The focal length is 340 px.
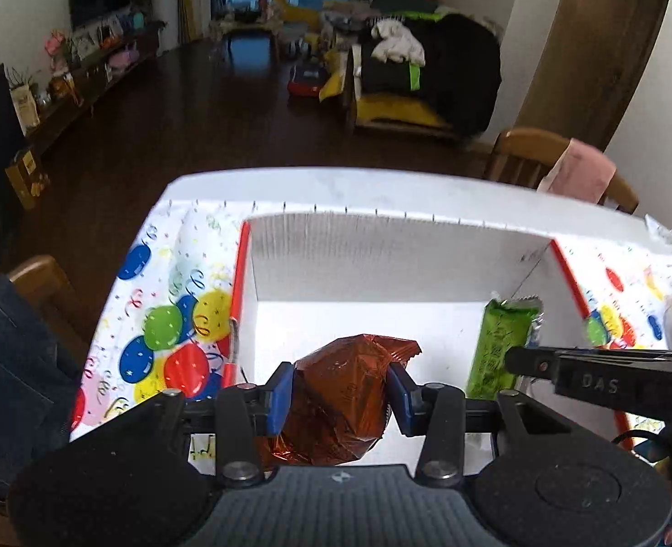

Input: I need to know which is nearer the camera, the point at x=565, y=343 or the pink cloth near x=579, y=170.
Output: point at x=565, y=343
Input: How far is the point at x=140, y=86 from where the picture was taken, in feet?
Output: 8.0
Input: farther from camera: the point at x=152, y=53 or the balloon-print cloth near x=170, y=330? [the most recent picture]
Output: point at x=152, y=53
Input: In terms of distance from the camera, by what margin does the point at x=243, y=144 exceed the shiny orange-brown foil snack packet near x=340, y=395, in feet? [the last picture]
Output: 5.5
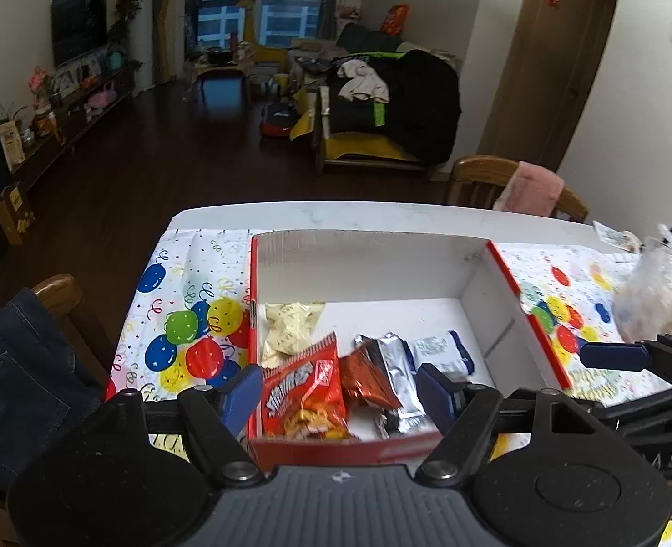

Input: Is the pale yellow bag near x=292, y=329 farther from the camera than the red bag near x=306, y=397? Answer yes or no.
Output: Yes.
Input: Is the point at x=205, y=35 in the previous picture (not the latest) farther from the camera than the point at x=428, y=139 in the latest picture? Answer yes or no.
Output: Yes.
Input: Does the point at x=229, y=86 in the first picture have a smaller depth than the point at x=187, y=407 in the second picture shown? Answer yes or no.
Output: No.
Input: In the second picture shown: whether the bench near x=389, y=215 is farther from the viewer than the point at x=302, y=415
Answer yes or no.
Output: Yes.
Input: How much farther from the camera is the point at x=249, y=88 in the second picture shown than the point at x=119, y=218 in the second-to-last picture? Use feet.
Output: 6.4
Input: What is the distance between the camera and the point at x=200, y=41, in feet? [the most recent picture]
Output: 11.8
